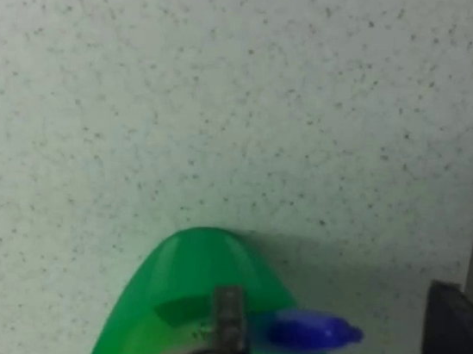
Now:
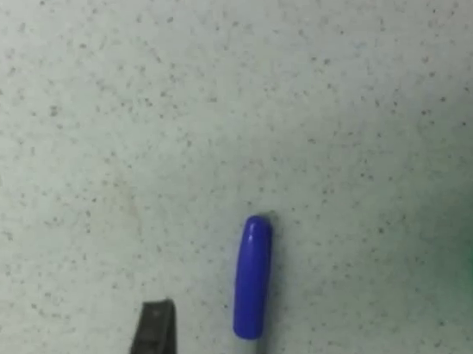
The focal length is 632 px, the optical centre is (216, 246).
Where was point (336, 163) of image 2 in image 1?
[90, 228]
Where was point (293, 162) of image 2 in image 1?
[49, 215]
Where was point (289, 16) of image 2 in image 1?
[67, 84]
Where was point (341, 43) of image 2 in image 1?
[113, 123]
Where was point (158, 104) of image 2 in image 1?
out of view
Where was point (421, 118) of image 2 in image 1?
[178, 212]
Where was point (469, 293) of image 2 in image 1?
out of view
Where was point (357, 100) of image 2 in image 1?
[120, 178]
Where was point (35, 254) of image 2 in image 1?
out of view
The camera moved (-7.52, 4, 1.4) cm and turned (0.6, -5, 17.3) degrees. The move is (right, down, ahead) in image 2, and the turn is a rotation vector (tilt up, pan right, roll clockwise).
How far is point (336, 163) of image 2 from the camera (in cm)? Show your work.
Match in image 1: (90, 228)
Lens distortion: small
Without the rotation = (90, 228) rotated by (-0.6, 5, -17.3) degrees = (147, 264)
Shift in x = 147 − 336 = -189 px
Pixels from centre = 147 − 216 = -69 px
Depth = (focal length × move right − pixels from centre × move ahead) / shift = (632 × (-7.52) − (-69) × 1.4) / (-189) = (-4752.64 − (-96.6)) / (-189) = -4656.04 / (-189) = 24.6 cm
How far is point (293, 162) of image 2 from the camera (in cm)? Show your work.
Match in image 1: (49, 215)
Lens distortion: small
Without the rotation = (49, 215) rotated by (-0.6, 5, -17.3) degrees = (105, 264)
Shift in x = 105 − 293 = -188 px
Pixels from centre = 105 − 216 = -111 px
Depth = (focal length × move right − pixels from centre × move ahead) / shift = (632 × (-7.52) − (-111) × 1.4) / (-188) = (-4752.64 − (-155.4)) / (-188) = -4597.24 / (-188) = 24.5 cm
